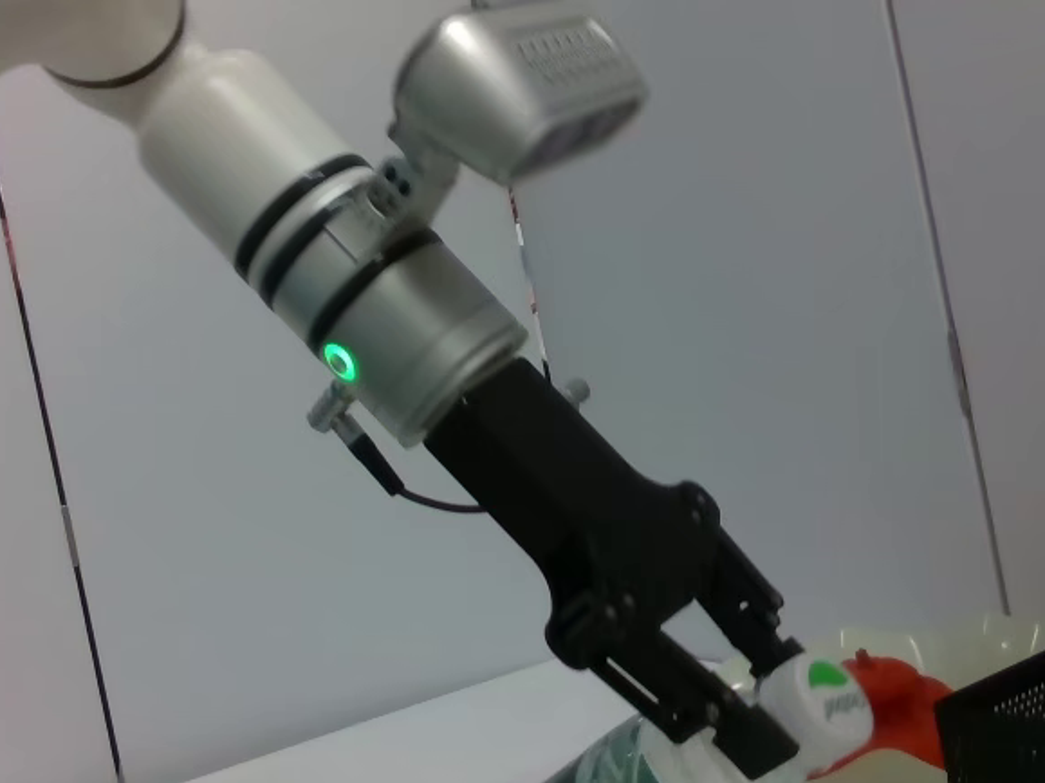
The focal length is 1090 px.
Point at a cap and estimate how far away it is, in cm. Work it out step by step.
Position in the image: (818, 702)
Edges: (787, 664), (852, 753)
Size in the image = √((852 - 787)² + (753 - 664)²) = 110 px
Physical size ≈ 3.6 cm
Depth = focal length · physical size / size in the image = 1090 · 3.6 / 110 = 35.7 cm
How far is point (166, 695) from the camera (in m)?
0.821
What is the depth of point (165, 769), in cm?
81.8
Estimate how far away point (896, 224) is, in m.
0.618
